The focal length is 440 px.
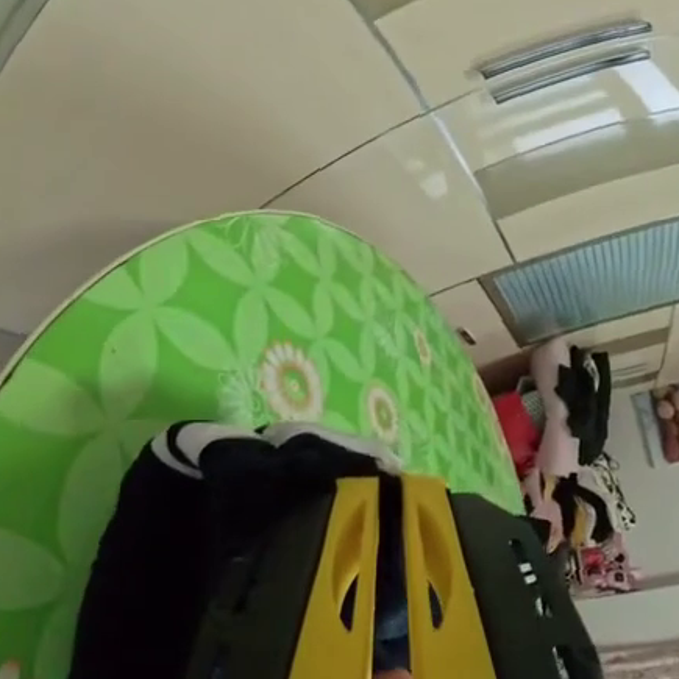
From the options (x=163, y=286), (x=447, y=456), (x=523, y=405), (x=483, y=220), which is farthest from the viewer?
(x=523, y=405)

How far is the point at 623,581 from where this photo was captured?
6.839 ft

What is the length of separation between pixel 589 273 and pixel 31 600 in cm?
147.1

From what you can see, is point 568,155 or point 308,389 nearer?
point 308,389

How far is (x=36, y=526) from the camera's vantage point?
7.22 inches

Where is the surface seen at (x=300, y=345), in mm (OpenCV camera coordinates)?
(-40, 6, 453)

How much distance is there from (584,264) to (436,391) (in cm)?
78.5

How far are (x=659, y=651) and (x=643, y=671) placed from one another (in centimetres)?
17.8

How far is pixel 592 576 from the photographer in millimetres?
2186

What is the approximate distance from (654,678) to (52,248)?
3251 millimetres

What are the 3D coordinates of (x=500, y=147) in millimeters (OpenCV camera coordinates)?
(306, -405, 837)

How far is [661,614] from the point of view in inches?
71.85

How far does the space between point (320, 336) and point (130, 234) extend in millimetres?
659

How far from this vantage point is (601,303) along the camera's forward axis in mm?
1405

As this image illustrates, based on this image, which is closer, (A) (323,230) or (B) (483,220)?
(A) (323,230)

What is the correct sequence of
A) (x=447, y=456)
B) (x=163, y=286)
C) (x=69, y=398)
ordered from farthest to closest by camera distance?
(x=447, y=456), (x=163, y=286), (x=69, y=398)

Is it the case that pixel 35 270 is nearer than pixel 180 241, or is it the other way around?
pixel 180 241

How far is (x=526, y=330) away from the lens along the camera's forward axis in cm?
156.9

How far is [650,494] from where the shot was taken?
89.80 inches

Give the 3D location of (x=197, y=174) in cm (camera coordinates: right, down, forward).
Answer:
(-27.0, -33.1, 82.7)

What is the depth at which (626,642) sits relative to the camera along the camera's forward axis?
1842 millimetres

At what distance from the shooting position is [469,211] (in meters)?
1.011

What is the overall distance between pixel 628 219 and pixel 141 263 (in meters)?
1.165
